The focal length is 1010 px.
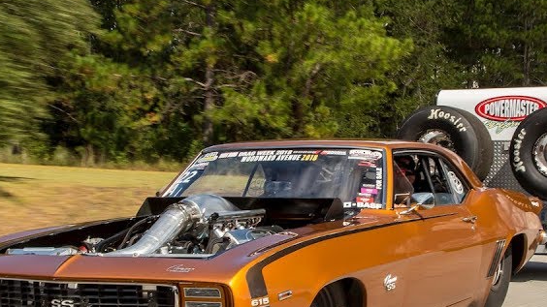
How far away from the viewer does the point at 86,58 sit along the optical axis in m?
30.9

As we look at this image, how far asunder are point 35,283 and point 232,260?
1.09 m

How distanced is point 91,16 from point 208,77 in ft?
48.7

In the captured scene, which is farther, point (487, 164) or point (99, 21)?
point (99, 21)

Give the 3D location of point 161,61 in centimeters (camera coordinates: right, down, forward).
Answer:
(-382, -314, 3423)

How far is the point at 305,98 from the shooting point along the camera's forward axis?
32802 millimetres

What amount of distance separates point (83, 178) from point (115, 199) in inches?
176

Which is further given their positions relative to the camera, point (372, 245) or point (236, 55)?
point (236, 55)

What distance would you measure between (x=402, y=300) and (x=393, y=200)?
2.40 ft

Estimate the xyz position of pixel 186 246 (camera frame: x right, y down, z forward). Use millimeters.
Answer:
(-524, 562, 6044)

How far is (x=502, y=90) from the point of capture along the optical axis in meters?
13.0

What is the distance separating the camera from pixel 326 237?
5.69m

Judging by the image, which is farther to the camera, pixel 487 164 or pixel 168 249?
pixel 487 164

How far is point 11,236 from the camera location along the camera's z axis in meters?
6.34

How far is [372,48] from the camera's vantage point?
106ft

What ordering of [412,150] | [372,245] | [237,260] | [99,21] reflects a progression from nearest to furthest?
[237,260] → [372,245] → [412,150] → [99,21]

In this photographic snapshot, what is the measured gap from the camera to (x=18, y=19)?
55.0ft

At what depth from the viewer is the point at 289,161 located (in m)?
7.14

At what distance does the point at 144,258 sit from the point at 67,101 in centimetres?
3662

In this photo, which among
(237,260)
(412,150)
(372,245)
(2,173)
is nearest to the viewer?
(237,260)

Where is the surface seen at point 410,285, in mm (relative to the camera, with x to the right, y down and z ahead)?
(880, 849, 6499)

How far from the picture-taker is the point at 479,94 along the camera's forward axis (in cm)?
1299

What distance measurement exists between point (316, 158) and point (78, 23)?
1206 cm
